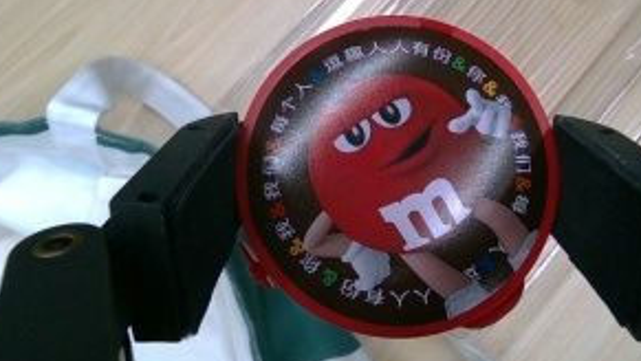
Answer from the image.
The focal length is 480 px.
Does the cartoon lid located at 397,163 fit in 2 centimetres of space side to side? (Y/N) N
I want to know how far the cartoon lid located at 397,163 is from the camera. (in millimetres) approx. 83 millimetres
